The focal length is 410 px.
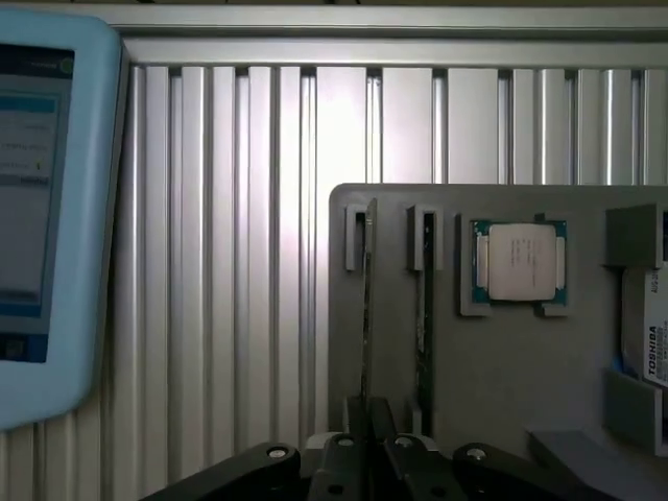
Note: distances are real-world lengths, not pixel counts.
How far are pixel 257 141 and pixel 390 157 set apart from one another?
8.1 centimetres

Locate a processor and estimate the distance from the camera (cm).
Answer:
(518, 262), 22.4 cm

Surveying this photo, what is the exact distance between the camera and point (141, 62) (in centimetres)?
24.6

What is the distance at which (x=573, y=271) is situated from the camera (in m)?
0.227

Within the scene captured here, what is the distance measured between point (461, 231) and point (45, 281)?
0.734 feet

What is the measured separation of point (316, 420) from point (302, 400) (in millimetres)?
14

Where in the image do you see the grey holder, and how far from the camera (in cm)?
(501, 365), 23.7 cm

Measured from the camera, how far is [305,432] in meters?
0.247

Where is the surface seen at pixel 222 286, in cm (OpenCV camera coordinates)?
(-6.6, 1.9, 24.6)

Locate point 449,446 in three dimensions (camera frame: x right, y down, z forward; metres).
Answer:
(0.067, 0.111, 0.237)

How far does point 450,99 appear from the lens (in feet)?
0.808

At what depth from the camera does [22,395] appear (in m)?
0.205

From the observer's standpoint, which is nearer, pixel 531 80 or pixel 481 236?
pixel 481 236

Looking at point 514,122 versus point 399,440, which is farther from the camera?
point 514,122

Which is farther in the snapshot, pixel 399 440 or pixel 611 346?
pixel 611 346

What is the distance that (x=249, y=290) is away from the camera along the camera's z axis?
0.246 m

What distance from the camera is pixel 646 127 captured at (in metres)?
0.247

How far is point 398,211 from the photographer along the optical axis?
0.238 meters

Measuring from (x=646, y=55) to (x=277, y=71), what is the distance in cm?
22.5
